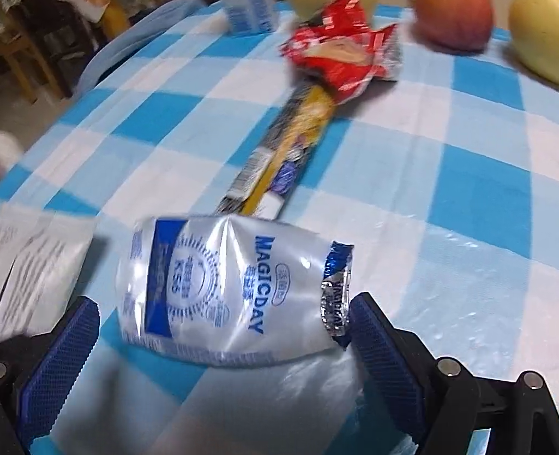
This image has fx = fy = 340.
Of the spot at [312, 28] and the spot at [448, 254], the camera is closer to the spot at [448, 254].
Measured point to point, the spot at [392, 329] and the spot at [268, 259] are 5 centimetres apart.
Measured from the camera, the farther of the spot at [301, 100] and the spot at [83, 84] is the spot at [83, 84].
